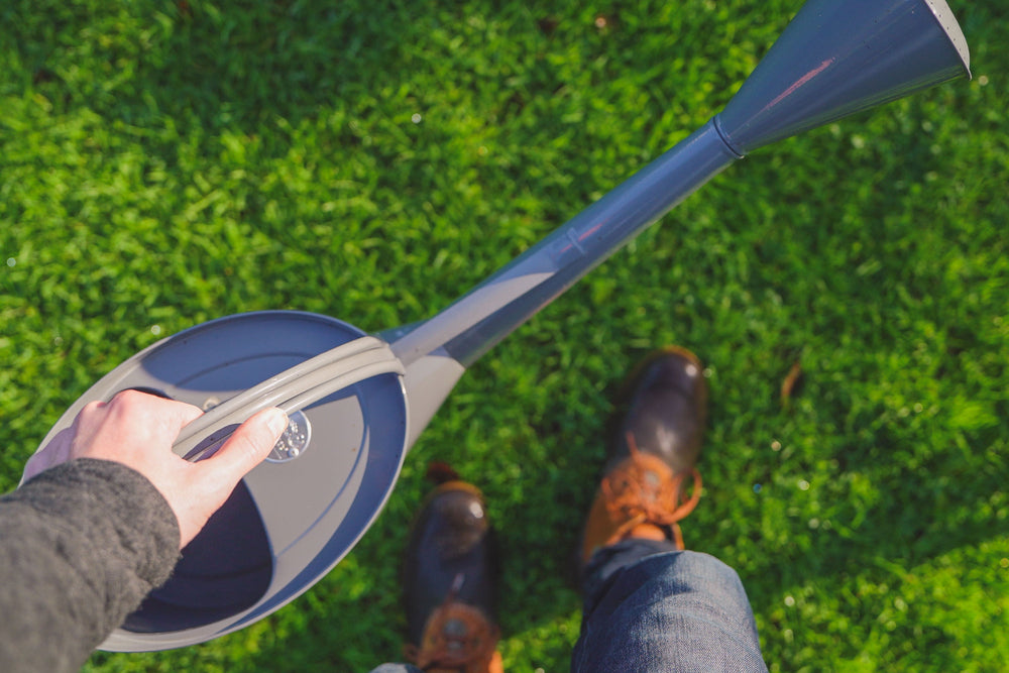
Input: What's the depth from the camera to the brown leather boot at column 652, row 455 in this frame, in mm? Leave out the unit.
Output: 903
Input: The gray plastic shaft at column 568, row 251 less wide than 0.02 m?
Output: no
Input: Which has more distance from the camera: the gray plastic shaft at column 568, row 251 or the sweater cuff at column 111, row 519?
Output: gray plastic shaft
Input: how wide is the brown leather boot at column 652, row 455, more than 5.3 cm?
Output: yes
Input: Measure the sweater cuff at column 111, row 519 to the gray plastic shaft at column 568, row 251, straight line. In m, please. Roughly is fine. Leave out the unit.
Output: 0.35
